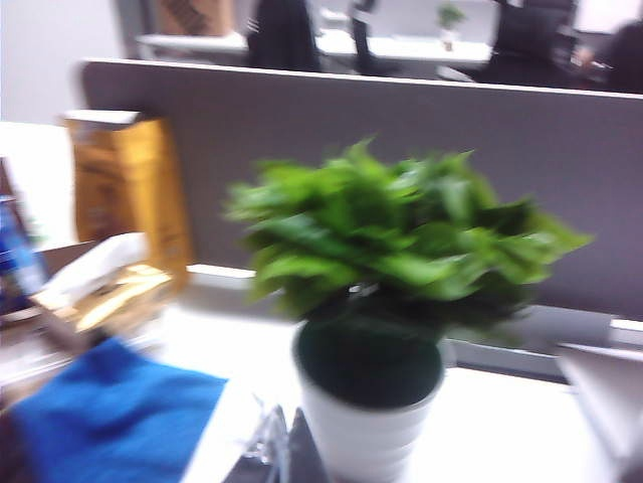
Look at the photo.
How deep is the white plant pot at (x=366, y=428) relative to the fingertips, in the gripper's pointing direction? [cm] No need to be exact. 20 centimetres
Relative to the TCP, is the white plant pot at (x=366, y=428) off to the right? yes
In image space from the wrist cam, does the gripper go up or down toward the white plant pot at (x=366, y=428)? down
